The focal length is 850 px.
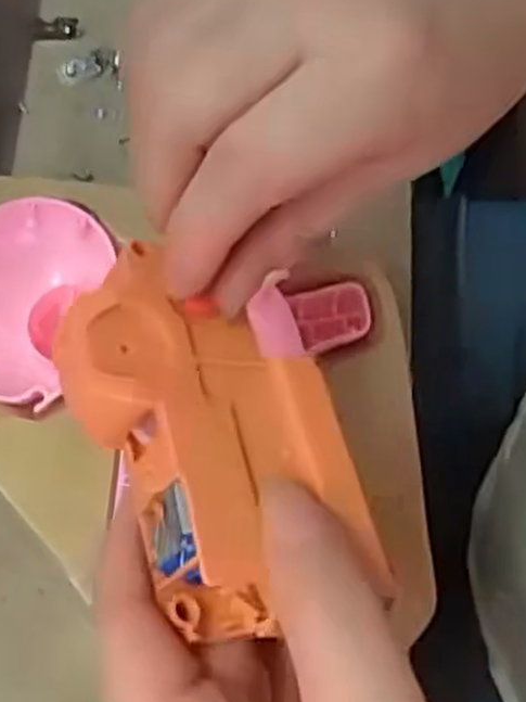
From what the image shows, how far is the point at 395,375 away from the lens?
31.4 cm

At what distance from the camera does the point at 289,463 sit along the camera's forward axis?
20.2cm

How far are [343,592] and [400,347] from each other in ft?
0.508

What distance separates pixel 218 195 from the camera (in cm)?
18.1

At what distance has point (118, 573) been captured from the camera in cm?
18.8

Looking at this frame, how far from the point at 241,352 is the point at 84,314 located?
0.040 m

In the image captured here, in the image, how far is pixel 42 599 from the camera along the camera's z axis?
0.302 m

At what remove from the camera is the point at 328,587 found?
0.175 m

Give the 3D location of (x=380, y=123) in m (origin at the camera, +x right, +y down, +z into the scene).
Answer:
(0.023, -0.047, 0.177)

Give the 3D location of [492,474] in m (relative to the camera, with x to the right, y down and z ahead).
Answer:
(0.099, 0.053, 0.406)

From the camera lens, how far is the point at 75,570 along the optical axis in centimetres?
26.6

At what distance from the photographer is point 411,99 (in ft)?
0.582

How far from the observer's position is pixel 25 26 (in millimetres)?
364

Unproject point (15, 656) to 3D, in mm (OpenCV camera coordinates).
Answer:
(-87, 105, 294)
